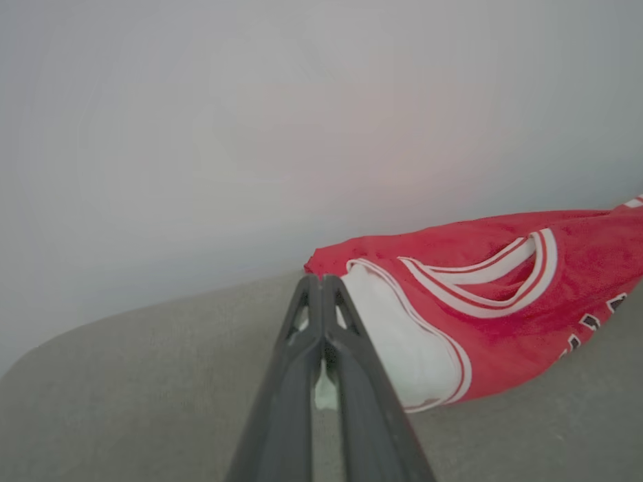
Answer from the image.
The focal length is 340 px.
Q1. Pixel 532,157 is it farther from camera than pixel 12,241?
A1. Yes

Q2. Pixel 127,278 is it farther from camera than pixel 67,86?
A2. Yes

Q3. Pixel 9,401 is it farther from camera than pixel 464,67?
A3. No

Q4. So how far away from us is pixel 93,438 in this picture (cm)?
A4. 24.7 cm

Q5. What is the true 3D distance from pixel 9,401 to pixel 532,157 (cm)?
A5. 64.6 cm

